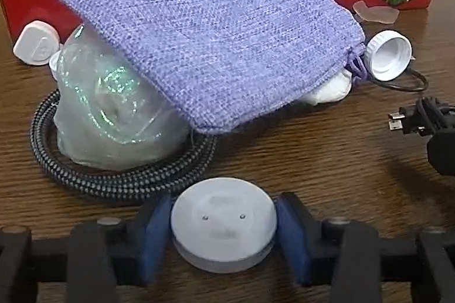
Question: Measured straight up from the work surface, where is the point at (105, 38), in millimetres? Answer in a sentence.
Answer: Its height is 65 mm.

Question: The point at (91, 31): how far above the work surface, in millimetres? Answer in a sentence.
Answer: It's 64 mm up.

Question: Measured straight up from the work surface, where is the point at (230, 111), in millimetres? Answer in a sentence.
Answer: It's 52 mm up.

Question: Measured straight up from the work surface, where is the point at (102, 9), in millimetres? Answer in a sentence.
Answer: It's 69 mm up.

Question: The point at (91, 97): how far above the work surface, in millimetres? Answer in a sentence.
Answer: Its height is 50 mm.

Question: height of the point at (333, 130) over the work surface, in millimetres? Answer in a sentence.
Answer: It's 0 mm up.

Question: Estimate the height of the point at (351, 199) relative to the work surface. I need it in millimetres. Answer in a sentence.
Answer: It's 0 mm up.

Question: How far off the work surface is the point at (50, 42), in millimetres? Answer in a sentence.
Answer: It's 17 mm up.

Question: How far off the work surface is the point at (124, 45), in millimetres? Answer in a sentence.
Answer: Its height is 64 mm.

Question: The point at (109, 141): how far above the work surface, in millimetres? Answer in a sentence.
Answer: It's 33 mm up.

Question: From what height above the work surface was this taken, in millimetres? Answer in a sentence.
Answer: The camera is at 143 mm.

